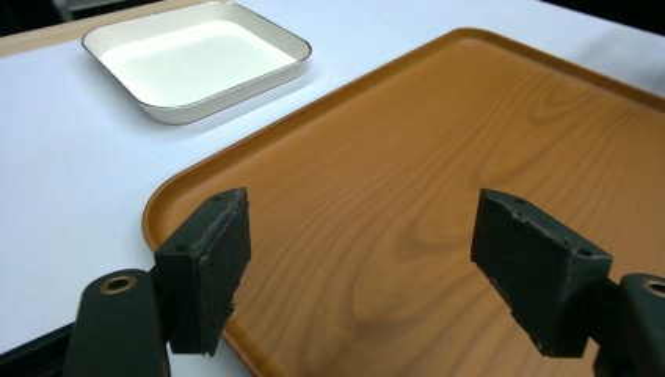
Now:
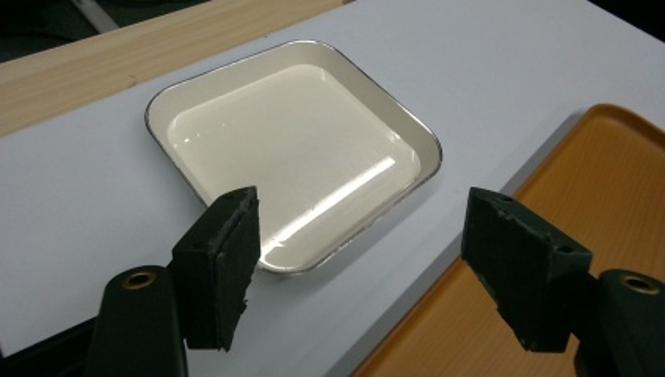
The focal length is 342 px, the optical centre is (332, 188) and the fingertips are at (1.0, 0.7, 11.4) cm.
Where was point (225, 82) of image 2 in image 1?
[150, 28]
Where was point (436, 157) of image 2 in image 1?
[306, 51]
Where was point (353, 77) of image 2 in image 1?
[251, 20]
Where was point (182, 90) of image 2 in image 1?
[114, 30]
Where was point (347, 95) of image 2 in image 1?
[247, 34]
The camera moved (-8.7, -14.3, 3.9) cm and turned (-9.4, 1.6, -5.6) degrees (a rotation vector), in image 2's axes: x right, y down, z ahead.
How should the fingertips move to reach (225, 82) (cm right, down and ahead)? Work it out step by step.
Match in image 1: (150, 28)
Lens distortion: small
Corrected for the turn = (150, 28) rotated by (9.4, -1.6, 5.6) degrees = (139, -71)
Parallax in y = -71 - 82 = -153 px
Pixels from centre = -71 - 188 = -259 px
Depth = (focal length * move down - pixels from centre * move ahead) / parallax = (342 * (-14.3) - (-259) * 3.9) / (-153) = (-4890.6 - (-1010.1)) / (-153) = -3880.5 / (-153) = 25.4 cm
Right of the camera: about -8.1 cm
Down from the camera: about -7.9 cm
Offset = (right, down, depth) - fingertips = (-8.1, -7.9, 25.4) - (1.0, 0.7, 11.4) = (-9.1, -8.6, 14.0) cm
Between the fingers? no
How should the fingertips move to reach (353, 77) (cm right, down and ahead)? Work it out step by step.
Match in image 1: (251, 20)
Lens distortion: small
Corrected for the turn = (251, 20) rotated by (9.4, -1.6, 5.6) degrees = (253, -67)
Parallax in y = -67 - 77 = -144 px
Pixels from centre = -67 - 188 = -255 px
Depth = (focal length * move down - pixels from centre * move ahead) / parallax = (342 * (-14.3) - (-255) * 3.9) / (-144) = (-4890.6 - (-994.5)) / (-144) = -3896.1 / (-144) = 27.1 cm
Right of the camera = (x - centre x) * depth / focal length = (353 - 332) * 27.1 / 342 = 1.7 cm
Down from the camera = (y - centre y) * depth / focal length = (77 - 188) * 27.1 / 342 = -8.8 cm
Offset = (right, down, depth) - fingertips = (1.7, -8.8, 27.1) - (1.0, 0.7, 11.4) = (0.7, -9.5, 15.7) cm
Between the fingers? no
